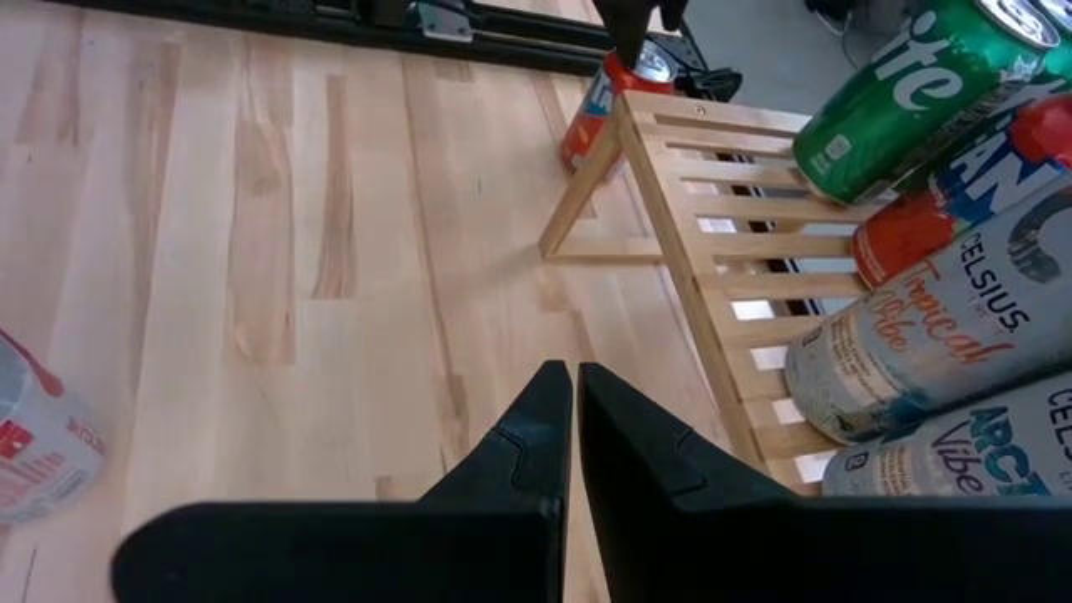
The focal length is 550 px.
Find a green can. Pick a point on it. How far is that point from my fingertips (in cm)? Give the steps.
Where the fingertips would meet: at (583, 389), depth: about 10.9 cm
Green can: at (958, 64), depth: about 26.3 cm
Forward = object depth - fingertip depth = 26.3 - 10.9 = 15.4 cm
Right of the fingertips: about 19.8 cm
Down from the fingertips: about -13.1 cm
Straight-line distance = sqrt(forward^2 + right^2 + down^2) = sqrt(15.4^2 + 19.8^2 + (-13.1)^2) = 28.3 cm
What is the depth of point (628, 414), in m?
0.080
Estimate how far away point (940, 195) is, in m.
0.273
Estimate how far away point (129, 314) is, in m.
0.339
